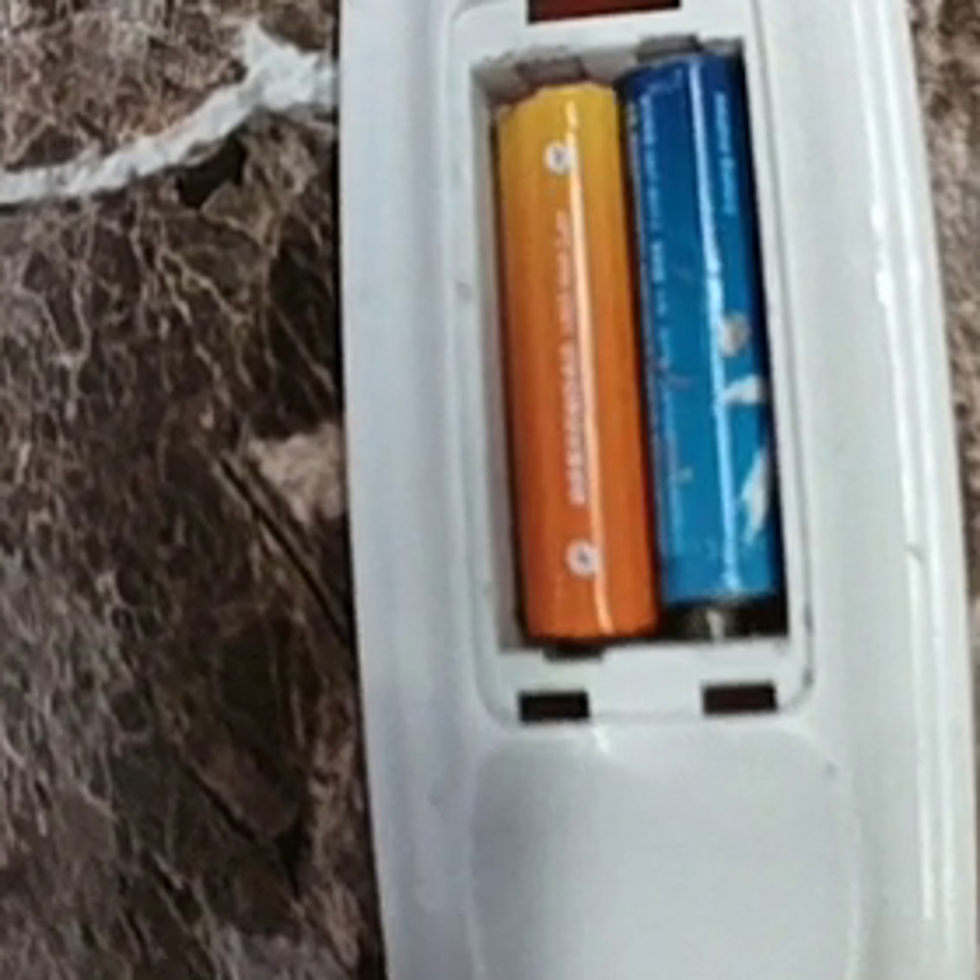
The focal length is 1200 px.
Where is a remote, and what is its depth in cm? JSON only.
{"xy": [862, 449], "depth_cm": 8.2}
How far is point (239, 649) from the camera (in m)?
0.110
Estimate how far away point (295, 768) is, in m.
0.109
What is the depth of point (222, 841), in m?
0.109
